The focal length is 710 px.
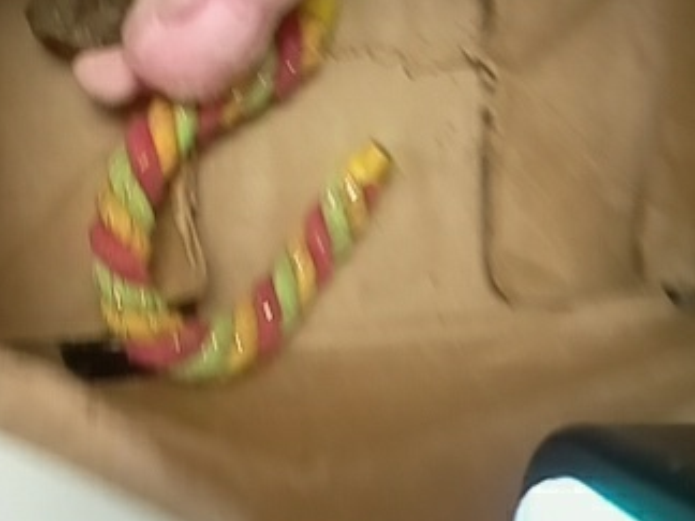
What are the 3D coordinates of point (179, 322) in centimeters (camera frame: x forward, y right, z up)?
(20.9, -5.0, -1.9)

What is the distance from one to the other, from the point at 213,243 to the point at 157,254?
0.070ft

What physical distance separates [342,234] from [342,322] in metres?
0.03

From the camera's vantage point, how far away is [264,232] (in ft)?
0.76

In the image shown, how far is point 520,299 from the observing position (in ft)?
0.80

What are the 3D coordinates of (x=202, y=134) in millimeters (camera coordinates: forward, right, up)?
(219, -45, 40)

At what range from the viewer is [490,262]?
244 mm

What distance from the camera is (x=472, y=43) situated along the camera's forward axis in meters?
0.25

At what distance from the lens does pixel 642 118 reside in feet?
0.84

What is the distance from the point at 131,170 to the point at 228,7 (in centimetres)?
5.5

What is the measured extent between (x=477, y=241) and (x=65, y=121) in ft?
0.47

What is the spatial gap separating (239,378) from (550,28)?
0.16 m

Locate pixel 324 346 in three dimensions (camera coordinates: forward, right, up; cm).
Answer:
(23.1, -0.7, -2.8)

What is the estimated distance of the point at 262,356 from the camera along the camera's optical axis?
0.22 metres

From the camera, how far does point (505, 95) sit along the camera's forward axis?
0.25m

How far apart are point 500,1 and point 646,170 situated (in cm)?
7.7

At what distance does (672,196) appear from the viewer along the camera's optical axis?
0.824 ft

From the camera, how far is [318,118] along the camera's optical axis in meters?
0.24
